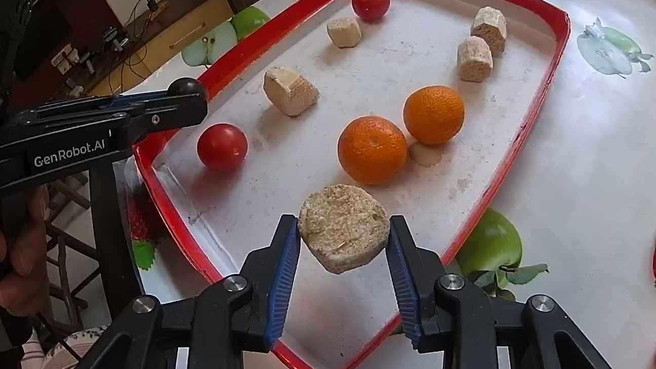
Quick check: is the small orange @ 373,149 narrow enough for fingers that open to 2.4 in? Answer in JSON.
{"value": true}

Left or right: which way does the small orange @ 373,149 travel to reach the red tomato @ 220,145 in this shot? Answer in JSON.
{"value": "left"}

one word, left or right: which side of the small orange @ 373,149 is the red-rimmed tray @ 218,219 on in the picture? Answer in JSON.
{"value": "left"}

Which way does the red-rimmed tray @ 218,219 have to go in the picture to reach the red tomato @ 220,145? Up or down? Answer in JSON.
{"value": "up"}

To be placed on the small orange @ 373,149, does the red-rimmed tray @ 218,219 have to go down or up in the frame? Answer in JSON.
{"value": "up"}

